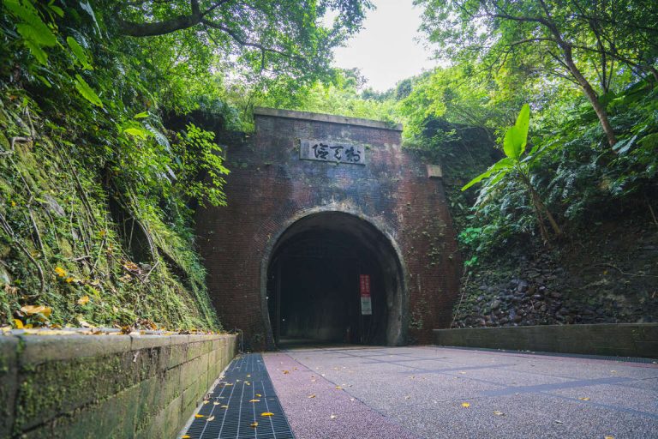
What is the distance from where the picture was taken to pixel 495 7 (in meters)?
6.91

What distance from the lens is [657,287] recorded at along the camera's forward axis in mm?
4895

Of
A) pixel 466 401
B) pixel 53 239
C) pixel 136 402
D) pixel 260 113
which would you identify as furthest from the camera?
pixel 260 113

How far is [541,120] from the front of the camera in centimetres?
970

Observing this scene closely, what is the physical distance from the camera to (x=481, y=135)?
11.5 m

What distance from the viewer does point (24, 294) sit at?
153 cm

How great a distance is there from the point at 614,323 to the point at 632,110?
400 cm

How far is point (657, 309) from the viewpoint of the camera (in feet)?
15.7

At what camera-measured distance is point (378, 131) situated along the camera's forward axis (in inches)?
417

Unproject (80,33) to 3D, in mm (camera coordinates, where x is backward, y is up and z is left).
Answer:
(-3045, 1727, 2307)

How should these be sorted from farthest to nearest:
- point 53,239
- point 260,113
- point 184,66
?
point 260,113
point 184,66
point 53,239

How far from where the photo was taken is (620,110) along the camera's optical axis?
654 centimetres

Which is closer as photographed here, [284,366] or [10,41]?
[10,41]

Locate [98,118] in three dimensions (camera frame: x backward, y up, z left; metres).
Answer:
(-2.92, 0.89, 2.04)

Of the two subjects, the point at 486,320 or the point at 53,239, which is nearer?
the point at 53,239

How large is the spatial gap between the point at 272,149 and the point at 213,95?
85.7 inches

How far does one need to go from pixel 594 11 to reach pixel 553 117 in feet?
13.6

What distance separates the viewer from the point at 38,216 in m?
1.92

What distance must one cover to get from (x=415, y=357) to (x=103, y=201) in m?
5.29

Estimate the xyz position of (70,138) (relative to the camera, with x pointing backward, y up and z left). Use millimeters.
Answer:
(-2758, 680, 2169)

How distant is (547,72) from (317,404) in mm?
9109

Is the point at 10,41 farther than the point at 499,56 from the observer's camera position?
No

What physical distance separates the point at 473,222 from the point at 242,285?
6835 mm
